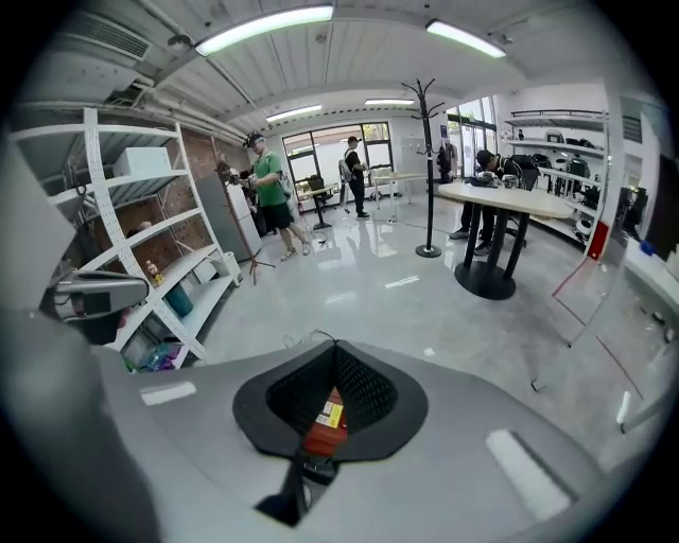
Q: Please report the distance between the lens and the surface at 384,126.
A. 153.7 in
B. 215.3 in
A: A.
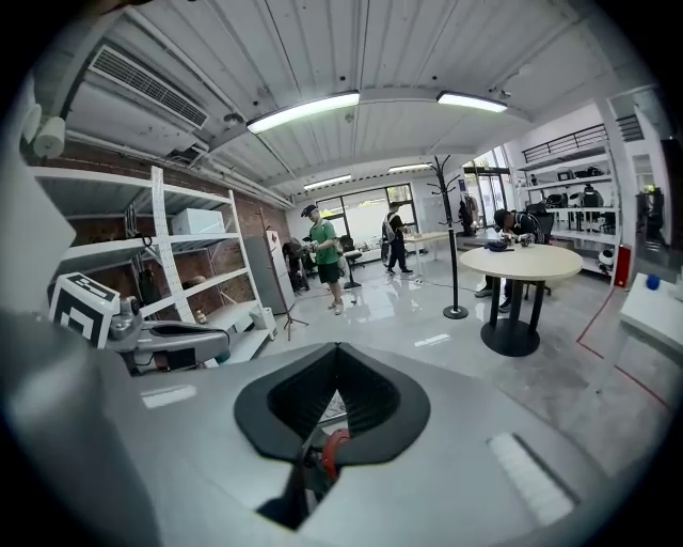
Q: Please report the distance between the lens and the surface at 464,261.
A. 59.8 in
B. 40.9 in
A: B.
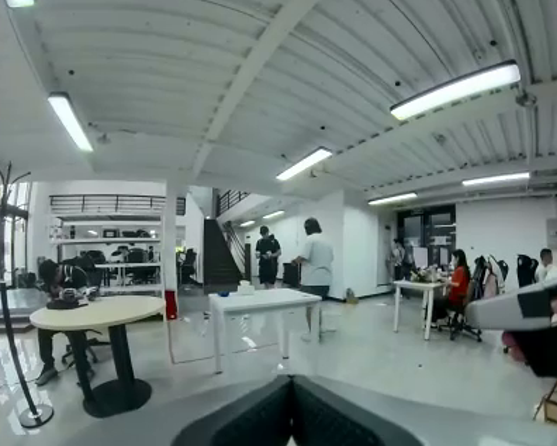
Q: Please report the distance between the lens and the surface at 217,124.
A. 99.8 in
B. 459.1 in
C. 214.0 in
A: A.
